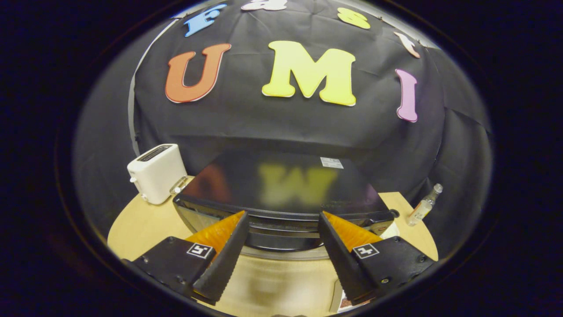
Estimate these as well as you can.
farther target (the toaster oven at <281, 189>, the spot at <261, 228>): the toaster oven at <281, 189>
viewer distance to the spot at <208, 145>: 0.521 m
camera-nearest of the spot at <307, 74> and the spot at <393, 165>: the spot at <307, 74>
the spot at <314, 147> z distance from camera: 0.543 m
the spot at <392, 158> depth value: 0.554 m
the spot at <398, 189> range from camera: 0.633 m
